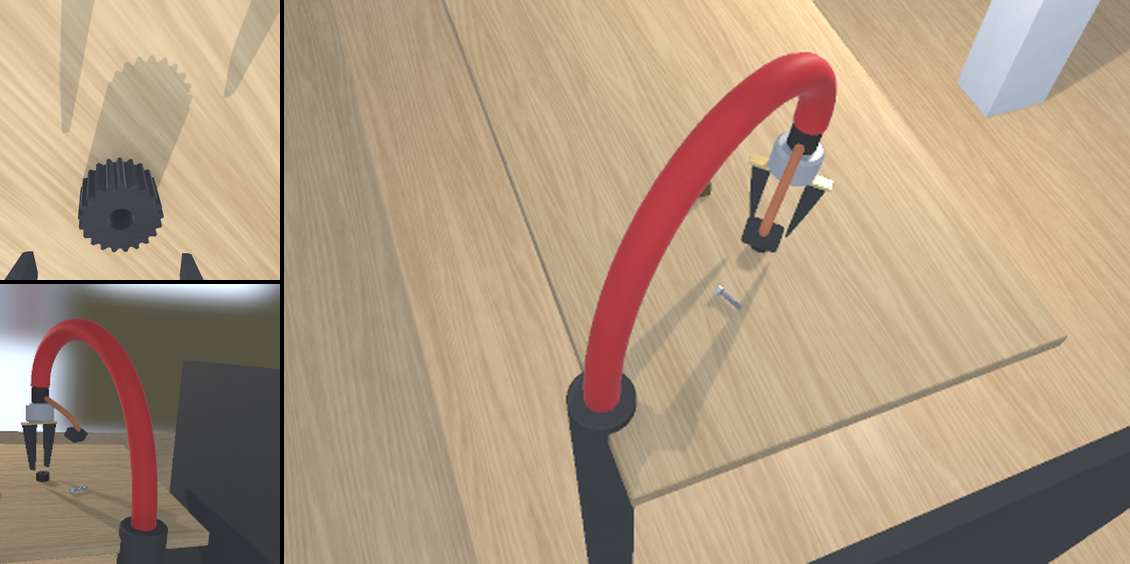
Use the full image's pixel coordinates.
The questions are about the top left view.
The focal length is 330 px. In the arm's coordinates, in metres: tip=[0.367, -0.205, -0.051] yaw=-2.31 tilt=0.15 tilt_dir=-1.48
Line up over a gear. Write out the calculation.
Gear: at (118, 194)
Where the gripper would land: (106, 217)
Offset right in the picture ≈ 0.005 m
Offset up in the picture ≈ 0.025 m
Picture right, in the arm's axes = (cos(yaw), sin(yaw)) = (cos(-2.31), sin(-2.31)) = (-0.674, -0.739)
Picture up, in the arm's axes = (-sin(yaw), cos(yaw)) = (0.739, -0.674)
Move = offset right × picture right + offset up × picture up = 0.005 × (-0.674, -0.739) + 0.025 × (0.739, -0.674) = (0.015, -0.021) m
Goal = tip + move = (0.367, -0.205) + (0.015, -0.021) = (0.382, -0.226) m
Length of the move = √(0.015² + (-0.021)²) = 0.026 m
Lined up to begin with (within 0.02 m)? 0.026 ≥ 0.02, so no
